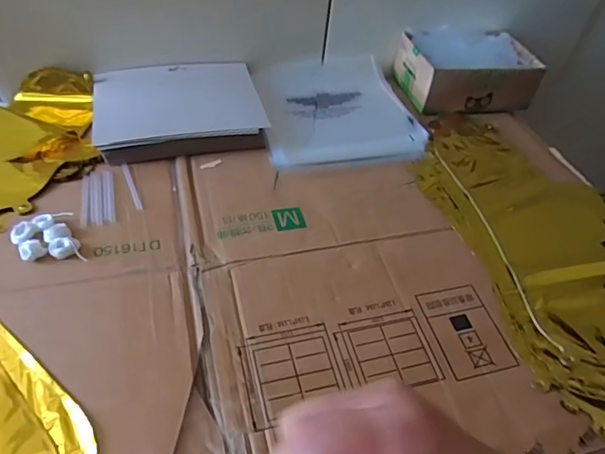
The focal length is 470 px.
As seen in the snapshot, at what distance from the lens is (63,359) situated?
0.386 metres

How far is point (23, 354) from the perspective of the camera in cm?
38.6

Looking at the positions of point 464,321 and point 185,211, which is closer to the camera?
point 464,321

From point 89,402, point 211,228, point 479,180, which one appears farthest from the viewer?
point 479,180

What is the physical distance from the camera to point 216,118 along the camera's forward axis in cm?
61.1

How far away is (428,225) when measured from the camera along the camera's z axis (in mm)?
529

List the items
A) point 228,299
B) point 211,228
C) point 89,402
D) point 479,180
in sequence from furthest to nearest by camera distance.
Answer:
point 479,180 → point 211,228 → point 228,299 → point 89,402

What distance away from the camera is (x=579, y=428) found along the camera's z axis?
0.394 metres

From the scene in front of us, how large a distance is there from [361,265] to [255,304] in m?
0.119

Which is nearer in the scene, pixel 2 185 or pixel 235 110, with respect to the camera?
pixel 2 185

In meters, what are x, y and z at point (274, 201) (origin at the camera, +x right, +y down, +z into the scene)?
(-0.032, -0.029, 0.541)

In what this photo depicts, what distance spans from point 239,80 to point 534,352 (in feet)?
1.649

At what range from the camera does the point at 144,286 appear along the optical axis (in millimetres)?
445

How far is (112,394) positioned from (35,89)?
48.1 cm

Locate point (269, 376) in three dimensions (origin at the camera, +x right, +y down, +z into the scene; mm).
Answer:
(-28, 128, 397)

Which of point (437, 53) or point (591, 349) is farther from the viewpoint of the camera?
point (437, 53)

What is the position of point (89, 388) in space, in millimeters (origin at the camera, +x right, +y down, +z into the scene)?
(-171, 130, 373)

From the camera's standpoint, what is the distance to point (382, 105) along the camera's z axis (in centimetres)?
69.3

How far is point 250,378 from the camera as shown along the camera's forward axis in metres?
0.394

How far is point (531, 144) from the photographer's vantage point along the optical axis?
0.676 metres

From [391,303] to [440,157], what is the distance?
25.9 centimetres

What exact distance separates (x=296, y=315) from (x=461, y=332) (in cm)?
15.9

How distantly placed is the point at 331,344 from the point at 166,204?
24.5 cm
